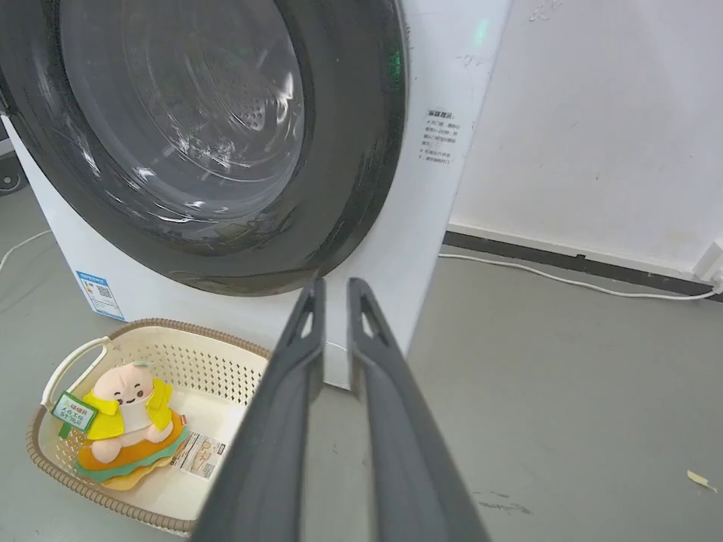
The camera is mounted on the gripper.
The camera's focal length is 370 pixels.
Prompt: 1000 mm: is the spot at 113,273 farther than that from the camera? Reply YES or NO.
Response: NO

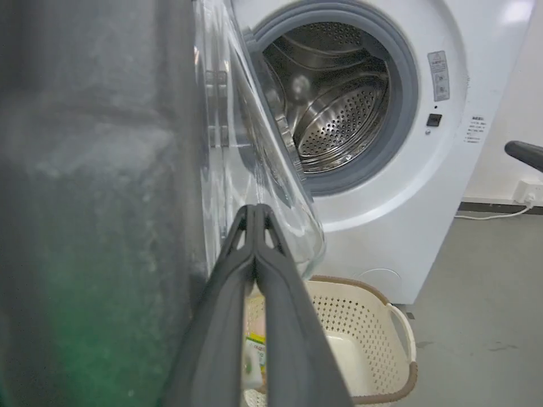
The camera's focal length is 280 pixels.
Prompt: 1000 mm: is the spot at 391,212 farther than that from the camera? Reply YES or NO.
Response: NO

